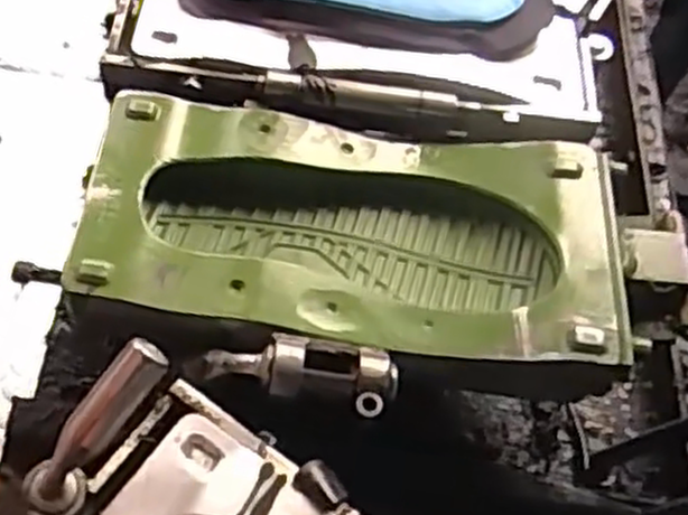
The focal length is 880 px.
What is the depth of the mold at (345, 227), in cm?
59.0
